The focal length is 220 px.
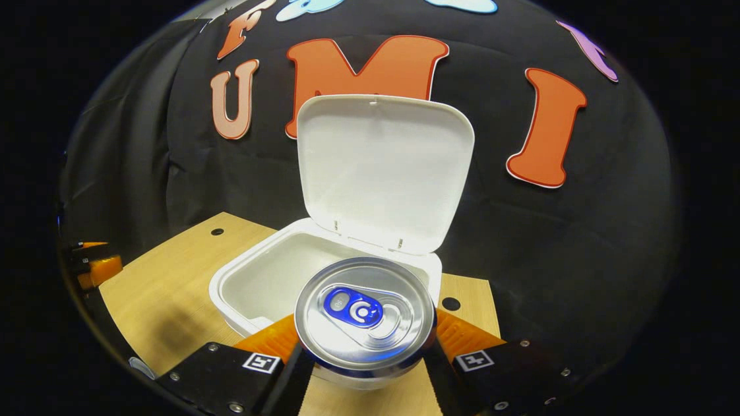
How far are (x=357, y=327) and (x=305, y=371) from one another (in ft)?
0.131

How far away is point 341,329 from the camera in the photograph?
0.275 ft

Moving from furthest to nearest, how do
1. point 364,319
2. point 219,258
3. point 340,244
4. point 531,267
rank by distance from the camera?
point 219,258
point 531,267
point 340,244
point 364,319

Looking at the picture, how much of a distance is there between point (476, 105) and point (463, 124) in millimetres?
235

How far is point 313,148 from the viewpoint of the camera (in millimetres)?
228

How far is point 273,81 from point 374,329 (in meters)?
0.570

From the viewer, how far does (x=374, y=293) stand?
0.096 m

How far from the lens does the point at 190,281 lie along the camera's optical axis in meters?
0.422

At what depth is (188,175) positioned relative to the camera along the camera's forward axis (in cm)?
60.6

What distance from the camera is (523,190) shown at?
0.360 meters

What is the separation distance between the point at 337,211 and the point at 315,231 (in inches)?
1.86

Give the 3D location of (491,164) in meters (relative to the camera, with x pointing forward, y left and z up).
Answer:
(0.361, -0.240, 0.099)

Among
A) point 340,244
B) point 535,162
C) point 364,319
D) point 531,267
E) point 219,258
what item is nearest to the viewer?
point 364,319

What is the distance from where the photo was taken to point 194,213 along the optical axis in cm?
66.1

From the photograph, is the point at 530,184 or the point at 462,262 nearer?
the point at 530,184

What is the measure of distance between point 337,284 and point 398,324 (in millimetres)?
38

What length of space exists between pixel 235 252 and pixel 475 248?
71.0 centimetres

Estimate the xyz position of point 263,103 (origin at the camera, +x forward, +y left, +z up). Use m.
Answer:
(0.430, 0.269, 0.309)

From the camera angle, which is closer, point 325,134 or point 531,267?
point 325,134

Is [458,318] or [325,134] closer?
[458,318]

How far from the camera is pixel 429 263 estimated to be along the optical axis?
0.777ft

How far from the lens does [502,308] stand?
0.505 meters

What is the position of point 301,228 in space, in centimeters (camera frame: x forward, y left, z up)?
(27.5, 9.3, -3.1)
